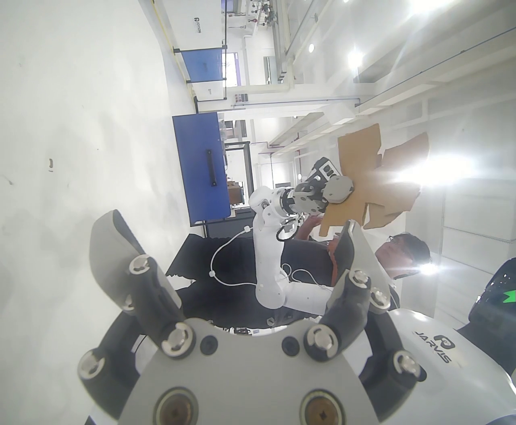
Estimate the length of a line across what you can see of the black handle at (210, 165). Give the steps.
Actual size ≈ 13.8 cm
Endpoints: (208, 149), (214, 186)
Apparent size = √((214 - 208)² + (186 - 149)²) = 37 px
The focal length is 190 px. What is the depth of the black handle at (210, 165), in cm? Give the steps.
Depth = focal length × actual size / apparent size = 190 × 13.8 / 37 = 70.9 cm
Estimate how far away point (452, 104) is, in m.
3.61
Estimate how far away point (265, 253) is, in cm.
57.5
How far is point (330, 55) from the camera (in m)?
5.09
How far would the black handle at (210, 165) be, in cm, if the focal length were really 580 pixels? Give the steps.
Depth = focal length × actual size / apparent size = 580 × 13.8 / 37 = 216.3 cm
